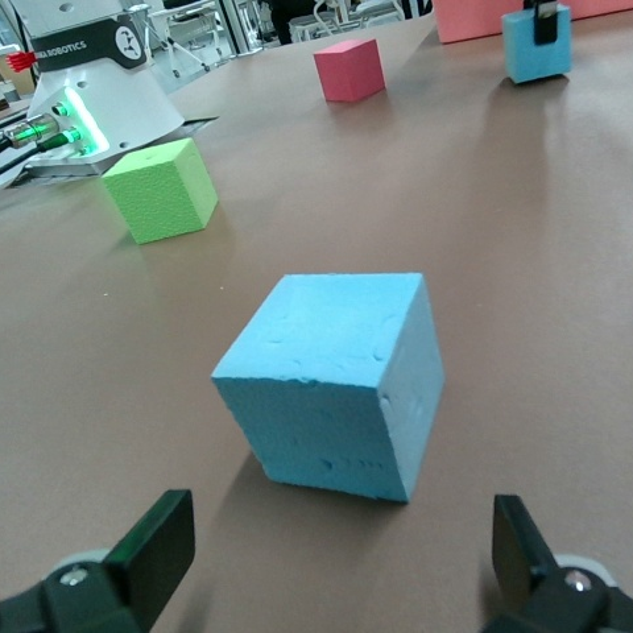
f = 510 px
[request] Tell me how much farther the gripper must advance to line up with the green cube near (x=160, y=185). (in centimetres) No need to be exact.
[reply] 26 cm.
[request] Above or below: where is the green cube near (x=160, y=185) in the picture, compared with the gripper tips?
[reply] Above.
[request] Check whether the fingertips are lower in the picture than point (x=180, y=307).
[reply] Yes.
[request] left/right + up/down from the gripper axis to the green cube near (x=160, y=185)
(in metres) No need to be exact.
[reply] Left: 0.16 m, up: 0.14 m.
